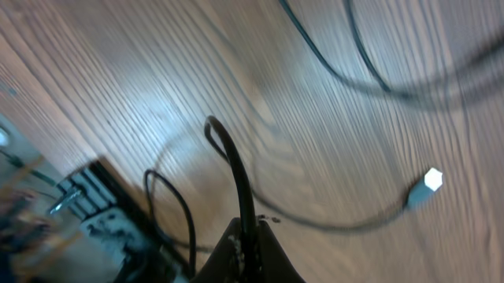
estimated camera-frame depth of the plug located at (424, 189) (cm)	27.4
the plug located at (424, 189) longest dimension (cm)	5.0
